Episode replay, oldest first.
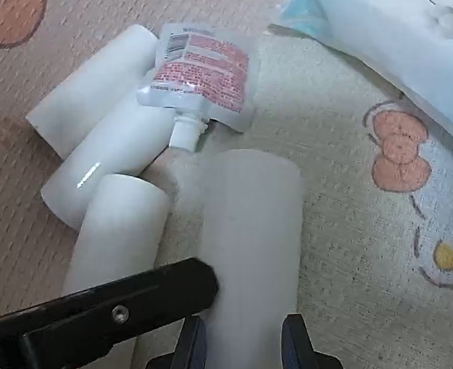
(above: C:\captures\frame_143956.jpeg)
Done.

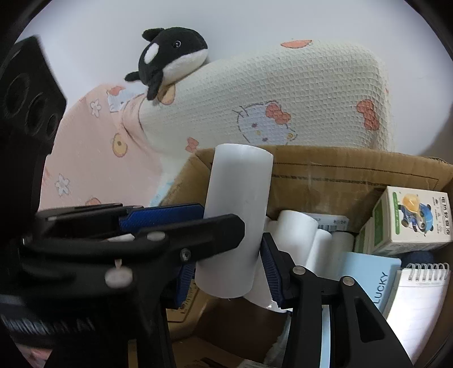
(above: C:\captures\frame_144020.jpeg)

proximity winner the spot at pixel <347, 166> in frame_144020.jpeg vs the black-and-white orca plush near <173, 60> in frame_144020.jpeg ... The spot at pixel <347, 166> in frame_144020.jpeg.
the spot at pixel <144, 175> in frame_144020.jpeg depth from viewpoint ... 57 cm.
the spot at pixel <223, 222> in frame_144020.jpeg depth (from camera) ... 9 cm.
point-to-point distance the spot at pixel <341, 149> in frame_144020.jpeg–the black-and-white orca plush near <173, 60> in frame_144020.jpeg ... 32 cm.
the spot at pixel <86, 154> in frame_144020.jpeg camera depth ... 40 cm.
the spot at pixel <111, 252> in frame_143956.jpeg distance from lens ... 20 cm.
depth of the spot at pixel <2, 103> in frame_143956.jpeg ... 23 cm.
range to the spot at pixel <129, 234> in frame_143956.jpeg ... 21 cm.
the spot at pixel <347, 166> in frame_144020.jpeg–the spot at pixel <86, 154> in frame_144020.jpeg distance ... 62 cm.
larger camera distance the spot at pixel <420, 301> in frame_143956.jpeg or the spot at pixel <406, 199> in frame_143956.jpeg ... The spot at pixel <406, 199> in frame_143956.jpeg.
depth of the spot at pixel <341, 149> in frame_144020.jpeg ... 12 cm.
